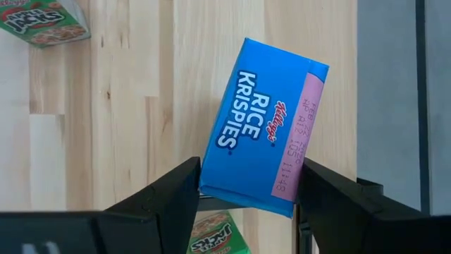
> If every pixel's x were replaced by width minus x, which side would the green cereal box at (46,22) land on, right or left?
right
> Is it false that the green cereal box at (46,22) sits right of the photo's centre?
yes
